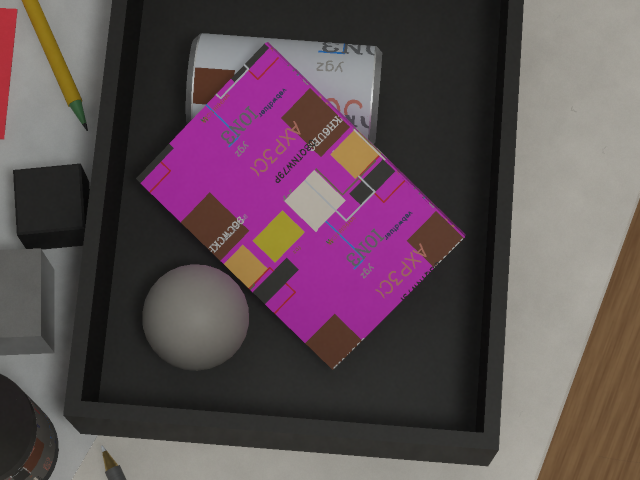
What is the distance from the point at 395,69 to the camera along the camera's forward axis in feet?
3.906

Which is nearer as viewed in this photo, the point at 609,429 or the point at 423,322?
the point at 423,322

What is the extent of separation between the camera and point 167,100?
1186mm

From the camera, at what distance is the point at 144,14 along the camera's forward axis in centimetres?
120.2

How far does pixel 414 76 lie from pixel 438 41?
30 millimetres

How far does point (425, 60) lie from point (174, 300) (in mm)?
248

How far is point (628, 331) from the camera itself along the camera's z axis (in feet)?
6.007

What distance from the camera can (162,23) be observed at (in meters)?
1.200

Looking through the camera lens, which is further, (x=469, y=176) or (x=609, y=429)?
(x=609, y=429)

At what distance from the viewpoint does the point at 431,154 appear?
1.175 meters

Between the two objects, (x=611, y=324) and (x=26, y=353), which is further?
(x=611, y=324)

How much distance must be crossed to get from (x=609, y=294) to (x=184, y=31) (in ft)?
2.551

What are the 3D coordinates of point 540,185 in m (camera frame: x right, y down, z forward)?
(0.146, -0.036, 1.174)

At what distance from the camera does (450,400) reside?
1.134 m

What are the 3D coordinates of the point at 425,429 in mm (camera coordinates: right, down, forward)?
(63, 113, 1057)

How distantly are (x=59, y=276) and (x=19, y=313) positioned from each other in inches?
2.69

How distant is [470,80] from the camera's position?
1.188 meters

